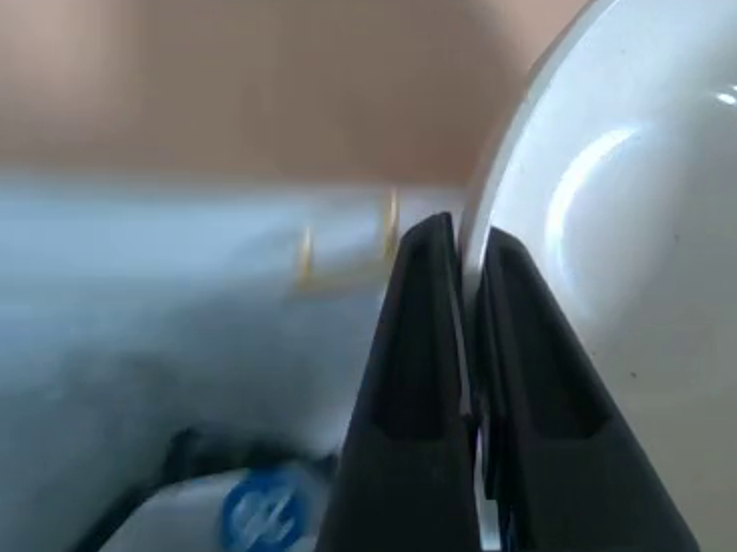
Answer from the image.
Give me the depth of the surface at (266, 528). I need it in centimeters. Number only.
67.4
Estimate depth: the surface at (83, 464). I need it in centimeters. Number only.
82.2
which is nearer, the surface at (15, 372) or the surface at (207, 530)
surface at (207, 530)
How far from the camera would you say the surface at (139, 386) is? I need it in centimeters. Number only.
86.0
